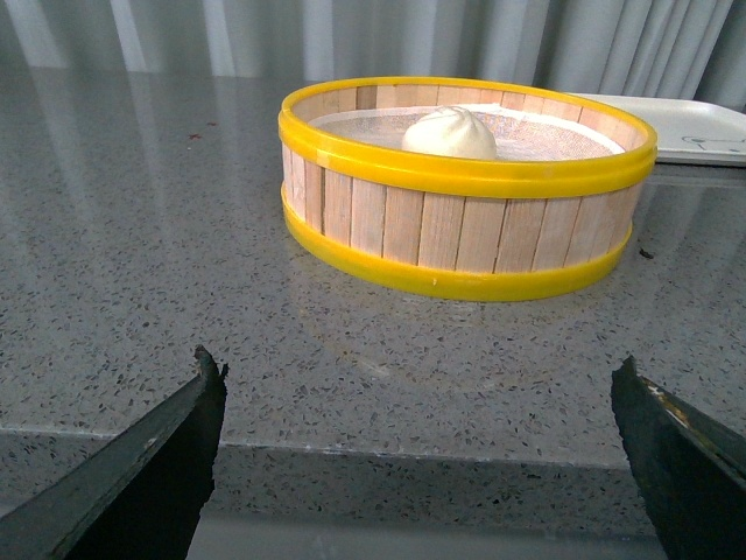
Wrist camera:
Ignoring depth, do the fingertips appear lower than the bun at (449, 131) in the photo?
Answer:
Yes.
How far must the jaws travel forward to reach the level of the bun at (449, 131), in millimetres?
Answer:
Around 201 millimetres forward.
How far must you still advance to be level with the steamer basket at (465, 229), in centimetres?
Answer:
Approx. 11.4 centimetres.
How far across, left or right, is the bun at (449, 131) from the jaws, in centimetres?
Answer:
Approximately 3.6 centimetres right.
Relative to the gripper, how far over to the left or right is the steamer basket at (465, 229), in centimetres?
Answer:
Maybe 3.2 centimetres right.
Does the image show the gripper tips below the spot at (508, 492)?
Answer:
No.
